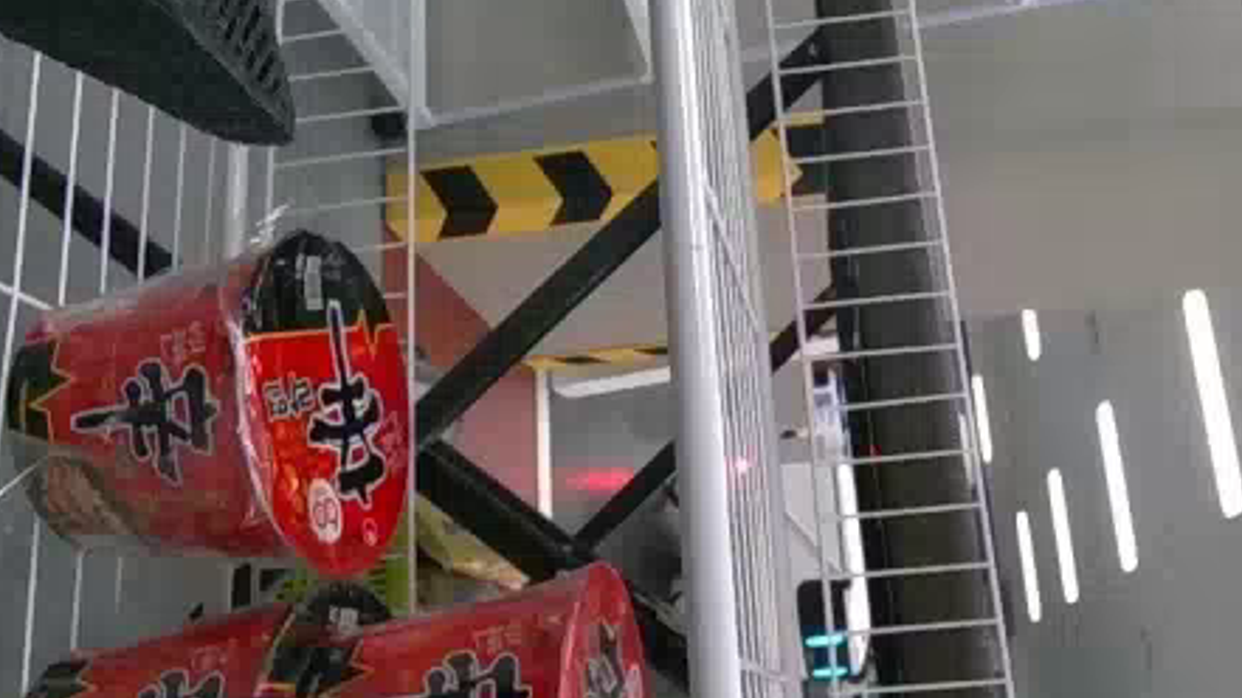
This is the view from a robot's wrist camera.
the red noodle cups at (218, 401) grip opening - 11 cm.
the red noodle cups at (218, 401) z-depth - 38 cm.
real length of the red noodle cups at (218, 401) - 15 cm.
